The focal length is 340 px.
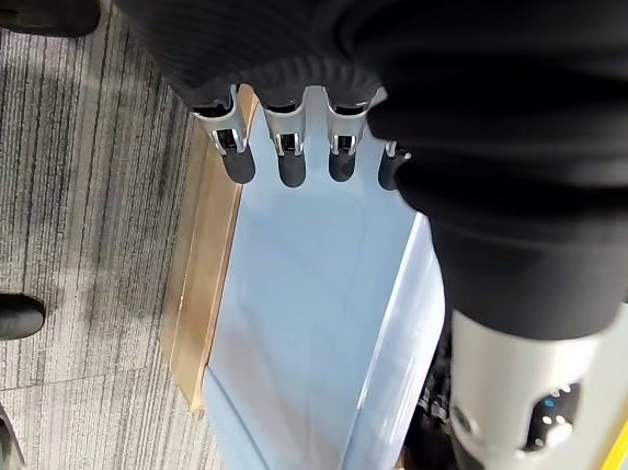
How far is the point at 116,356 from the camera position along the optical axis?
626 mm

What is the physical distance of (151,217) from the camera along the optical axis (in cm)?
60.3

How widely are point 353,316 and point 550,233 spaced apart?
19.3 cm

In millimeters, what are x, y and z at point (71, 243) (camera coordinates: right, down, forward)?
(-384, 14, 544)

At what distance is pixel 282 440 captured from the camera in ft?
0.976

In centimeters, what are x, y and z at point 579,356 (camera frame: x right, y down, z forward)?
(5.1, 2.4, 6.6)

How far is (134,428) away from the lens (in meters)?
0.682

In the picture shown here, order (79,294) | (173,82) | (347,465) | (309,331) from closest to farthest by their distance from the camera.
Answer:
(173,82)
(347,465)
(309,331)
(79,294)

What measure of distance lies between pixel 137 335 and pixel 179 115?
40.9cm

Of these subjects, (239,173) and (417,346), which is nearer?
(239,173)

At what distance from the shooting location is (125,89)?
0.537m

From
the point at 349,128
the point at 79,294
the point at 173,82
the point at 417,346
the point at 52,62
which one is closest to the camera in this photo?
the point at 173,82

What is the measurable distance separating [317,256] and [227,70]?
22.1 centimetres

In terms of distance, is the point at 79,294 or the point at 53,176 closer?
the point at 53,176

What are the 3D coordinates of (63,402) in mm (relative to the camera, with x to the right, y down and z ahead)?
(-444, 297, 590)

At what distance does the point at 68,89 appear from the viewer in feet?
1.632

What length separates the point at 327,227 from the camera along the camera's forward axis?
0.930 ft

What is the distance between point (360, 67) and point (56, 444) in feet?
2.705

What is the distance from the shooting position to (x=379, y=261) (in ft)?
0.725

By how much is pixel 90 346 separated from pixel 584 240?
0.723 m

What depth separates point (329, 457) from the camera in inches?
9.18

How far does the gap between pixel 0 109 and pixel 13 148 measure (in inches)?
2.01

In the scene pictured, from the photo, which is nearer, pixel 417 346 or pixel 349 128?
pixel 349 128
